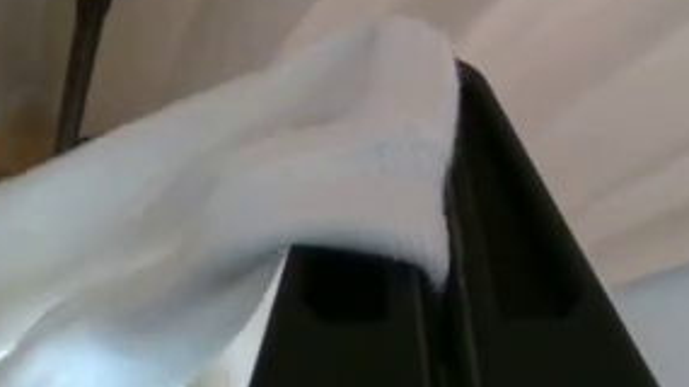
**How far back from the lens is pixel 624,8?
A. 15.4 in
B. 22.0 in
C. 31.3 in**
C

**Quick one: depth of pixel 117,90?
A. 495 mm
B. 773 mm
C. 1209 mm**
C

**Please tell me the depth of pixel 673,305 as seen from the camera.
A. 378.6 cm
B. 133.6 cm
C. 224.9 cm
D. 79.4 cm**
B

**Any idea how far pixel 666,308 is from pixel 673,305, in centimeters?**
2.1 cm.

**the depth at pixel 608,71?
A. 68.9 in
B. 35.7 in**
B

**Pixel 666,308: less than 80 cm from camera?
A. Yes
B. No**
B

